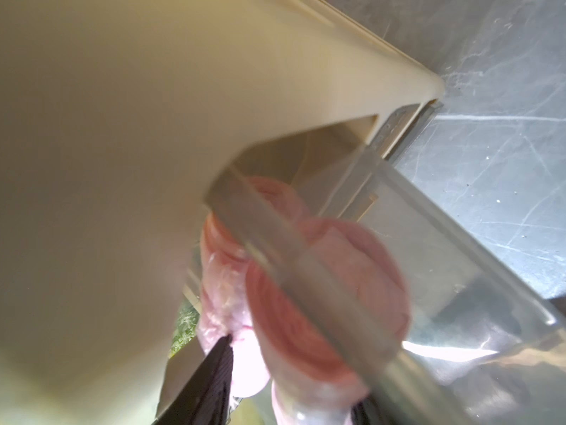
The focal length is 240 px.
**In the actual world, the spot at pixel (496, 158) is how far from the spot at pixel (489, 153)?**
0.6 cm

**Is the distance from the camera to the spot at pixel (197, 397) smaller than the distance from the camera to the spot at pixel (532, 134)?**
yep

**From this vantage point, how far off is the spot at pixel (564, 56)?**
15.1 cm

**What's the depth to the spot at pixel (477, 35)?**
17.1 cm

